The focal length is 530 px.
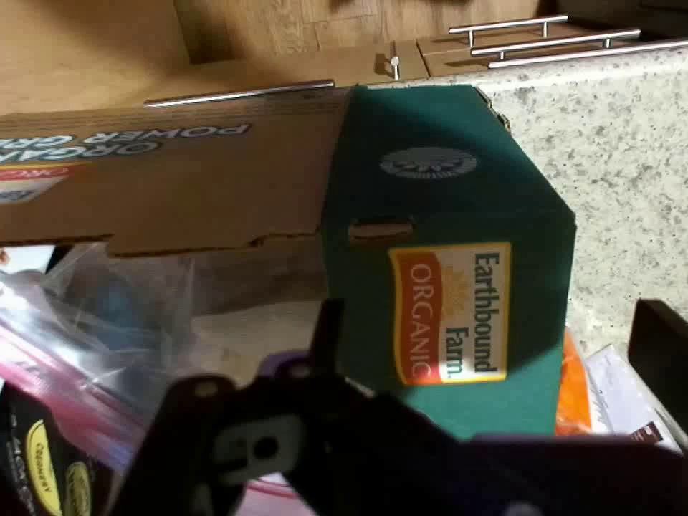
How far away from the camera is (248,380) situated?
0.29 metres

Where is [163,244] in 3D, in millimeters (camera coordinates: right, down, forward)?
(-72, -6, 219)

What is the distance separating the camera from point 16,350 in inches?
12.15

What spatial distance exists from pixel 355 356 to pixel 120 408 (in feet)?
0.49

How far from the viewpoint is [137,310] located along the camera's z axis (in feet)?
1.06

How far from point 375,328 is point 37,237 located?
0.15 m

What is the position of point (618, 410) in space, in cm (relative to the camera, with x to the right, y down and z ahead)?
(27.7, 15.4, 50.8)

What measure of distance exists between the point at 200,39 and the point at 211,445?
1.40m

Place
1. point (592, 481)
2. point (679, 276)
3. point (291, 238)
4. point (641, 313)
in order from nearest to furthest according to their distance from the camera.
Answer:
1. point (592, 481)
2. point (641, 313)
3. point (291, 238)
4. point (679, 276)

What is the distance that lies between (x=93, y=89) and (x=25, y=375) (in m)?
0.67

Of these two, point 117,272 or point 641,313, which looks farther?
point 117,272

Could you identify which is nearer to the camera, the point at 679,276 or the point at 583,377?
the point at 583,377

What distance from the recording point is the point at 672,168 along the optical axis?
0.48 m

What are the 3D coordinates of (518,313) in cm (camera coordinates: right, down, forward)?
(7.8, 2.5, 23.0)

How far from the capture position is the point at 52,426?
0.41m

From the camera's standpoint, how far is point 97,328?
318mm

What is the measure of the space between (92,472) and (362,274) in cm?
36.0

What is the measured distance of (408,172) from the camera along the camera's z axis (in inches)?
10.48

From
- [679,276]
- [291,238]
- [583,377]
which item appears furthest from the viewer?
[679,276]

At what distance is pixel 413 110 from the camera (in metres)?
0.38

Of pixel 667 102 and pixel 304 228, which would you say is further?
pixel 667 102

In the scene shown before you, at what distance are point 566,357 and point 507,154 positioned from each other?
0.24 meters

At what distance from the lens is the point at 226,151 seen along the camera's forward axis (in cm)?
33.4
